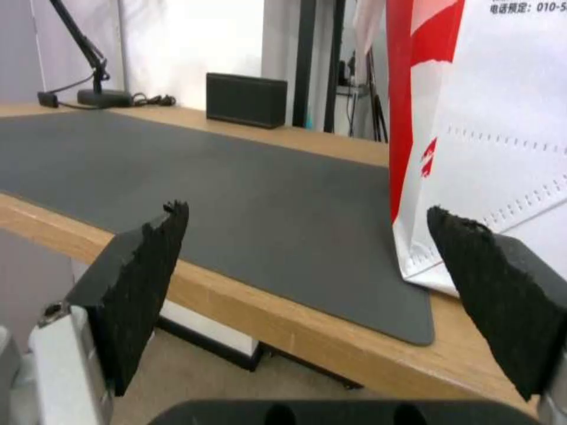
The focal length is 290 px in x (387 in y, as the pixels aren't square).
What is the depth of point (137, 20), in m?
0.979
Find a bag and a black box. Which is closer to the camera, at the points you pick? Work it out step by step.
Bag: at (477, 65), depth ≈ 20.1 cm
Black box: at (251, 101), depth ≈ 77.5 cm
Depths: 20.1 < 77.5
Closer: bag
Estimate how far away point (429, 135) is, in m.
0.225
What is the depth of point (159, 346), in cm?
129.5
